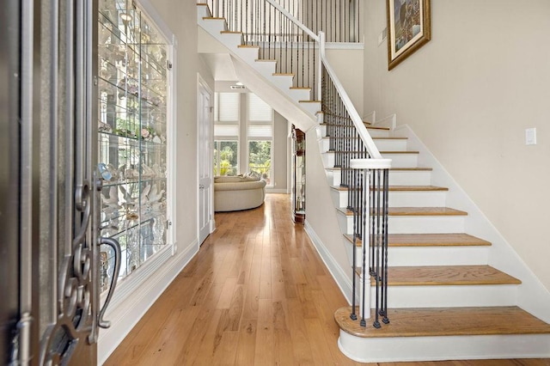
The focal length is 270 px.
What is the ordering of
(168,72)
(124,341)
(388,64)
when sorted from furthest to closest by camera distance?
(388,64) → (168,72) → (124,341)

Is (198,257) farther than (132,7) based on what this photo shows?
Yes

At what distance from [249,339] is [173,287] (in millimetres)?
1043

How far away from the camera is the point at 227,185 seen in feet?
20.8

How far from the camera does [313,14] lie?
19.5ft

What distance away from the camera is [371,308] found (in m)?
1.79

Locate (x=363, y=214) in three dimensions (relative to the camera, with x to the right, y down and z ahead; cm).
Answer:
(58, 20, 176)

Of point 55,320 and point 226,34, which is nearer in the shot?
point 55,320

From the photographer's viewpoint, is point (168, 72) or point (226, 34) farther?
point (226, 34)

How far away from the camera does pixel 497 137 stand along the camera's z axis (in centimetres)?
202

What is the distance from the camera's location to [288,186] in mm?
11328

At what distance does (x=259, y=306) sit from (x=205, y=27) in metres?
3.35

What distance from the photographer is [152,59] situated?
236 cm

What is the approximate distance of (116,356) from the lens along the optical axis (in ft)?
5.06

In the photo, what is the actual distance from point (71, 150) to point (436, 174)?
3054 mm

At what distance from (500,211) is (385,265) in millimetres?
1106

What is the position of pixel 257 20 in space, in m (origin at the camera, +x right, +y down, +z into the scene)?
(-0.33, -3.07, 5.08)

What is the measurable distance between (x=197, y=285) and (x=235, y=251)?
3.26 ft

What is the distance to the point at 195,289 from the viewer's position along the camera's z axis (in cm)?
235

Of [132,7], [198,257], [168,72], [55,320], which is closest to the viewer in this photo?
[55,320]

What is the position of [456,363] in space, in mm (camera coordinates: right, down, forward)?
(1017, 1012, 1507)

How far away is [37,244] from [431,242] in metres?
2.25

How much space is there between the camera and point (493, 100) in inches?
81.0
